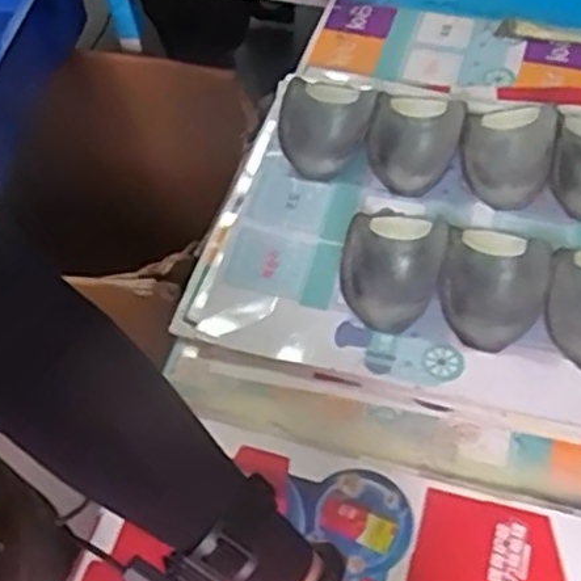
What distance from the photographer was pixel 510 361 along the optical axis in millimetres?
776

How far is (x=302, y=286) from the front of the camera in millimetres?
841

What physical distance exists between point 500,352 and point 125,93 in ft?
3.038

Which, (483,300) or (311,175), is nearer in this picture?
(483,300)

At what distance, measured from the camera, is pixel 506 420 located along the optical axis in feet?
2.456

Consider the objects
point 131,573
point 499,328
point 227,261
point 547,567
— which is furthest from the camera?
point 227,261

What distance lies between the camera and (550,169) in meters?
0.886

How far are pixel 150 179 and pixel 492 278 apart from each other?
809 mm

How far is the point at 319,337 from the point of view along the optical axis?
80.7 cm

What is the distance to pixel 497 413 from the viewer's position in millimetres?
751

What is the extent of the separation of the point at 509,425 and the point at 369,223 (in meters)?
0.264

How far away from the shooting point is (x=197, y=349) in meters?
0.805

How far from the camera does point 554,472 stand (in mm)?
723

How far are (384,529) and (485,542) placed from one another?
0.085m

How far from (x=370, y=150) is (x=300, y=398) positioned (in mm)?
314

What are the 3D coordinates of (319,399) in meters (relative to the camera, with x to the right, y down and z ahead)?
(0.028, 0.107, 0.779)

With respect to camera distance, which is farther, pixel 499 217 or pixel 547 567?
pixel 499 217

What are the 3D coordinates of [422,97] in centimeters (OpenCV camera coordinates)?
(16.2, -23.7, 98.0)

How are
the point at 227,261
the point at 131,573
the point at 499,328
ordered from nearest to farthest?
the point at 131,573
the point at 499,328
the point at 227,261

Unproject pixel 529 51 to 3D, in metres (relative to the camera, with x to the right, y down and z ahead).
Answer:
(0.313, -0.313, 1.052)

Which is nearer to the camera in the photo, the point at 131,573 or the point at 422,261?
the point at 131,573

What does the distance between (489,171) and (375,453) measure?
0.363 metres

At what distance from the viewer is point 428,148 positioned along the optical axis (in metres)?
0.926
